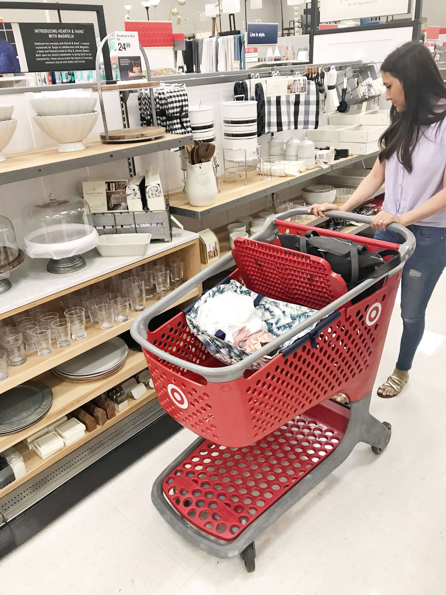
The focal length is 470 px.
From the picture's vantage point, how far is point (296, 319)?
5.04 ft

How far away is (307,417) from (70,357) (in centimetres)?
106

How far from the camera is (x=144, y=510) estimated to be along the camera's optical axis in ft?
6.41

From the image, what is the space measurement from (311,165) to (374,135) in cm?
71

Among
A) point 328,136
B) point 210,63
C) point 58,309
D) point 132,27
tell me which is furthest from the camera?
point 210,63

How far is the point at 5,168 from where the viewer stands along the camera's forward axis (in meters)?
1.60

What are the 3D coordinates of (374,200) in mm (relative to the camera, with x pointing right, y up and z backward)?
(1354, 869, -4184)

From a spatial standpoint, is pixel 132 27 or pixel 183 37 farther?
pixel 183 37

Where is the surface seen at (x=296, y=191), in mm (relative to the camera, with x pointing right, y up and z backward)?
(610, 887, -3895)

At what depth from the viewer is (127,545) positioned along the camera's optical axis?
181cm

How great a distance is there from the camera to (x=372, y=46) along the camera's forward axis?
151 inches

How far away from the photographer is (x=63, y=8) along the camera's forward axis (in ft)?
9.78

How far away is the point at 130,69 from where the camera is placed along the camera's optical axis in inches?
88.5

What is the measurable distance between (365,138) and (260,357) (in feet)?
8.75

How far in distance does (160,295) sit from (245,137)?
3.63ft

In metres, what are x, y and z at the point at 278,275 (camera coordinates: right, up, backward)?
(0.20, 0.08, -1.69)

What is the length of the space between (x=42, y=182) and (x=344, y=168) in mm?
2864

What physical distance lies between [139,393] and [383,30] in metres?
3.45

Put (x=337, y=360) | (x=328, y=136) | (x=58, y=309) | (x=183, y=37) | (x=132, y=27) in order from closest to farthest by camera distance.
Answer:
(x=337, y=360) → (x=58, y=309) → (x=132, y=27) → (x=328, y=136) → (x=183, y=37)

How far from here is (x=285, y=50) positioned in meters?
8.58

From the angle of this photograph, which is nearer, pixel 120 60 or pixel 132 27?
pixel 120 60

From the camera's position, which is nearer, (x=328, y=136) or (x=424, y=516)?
(x=424, y=516)

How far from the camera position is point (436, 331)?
3.08 m
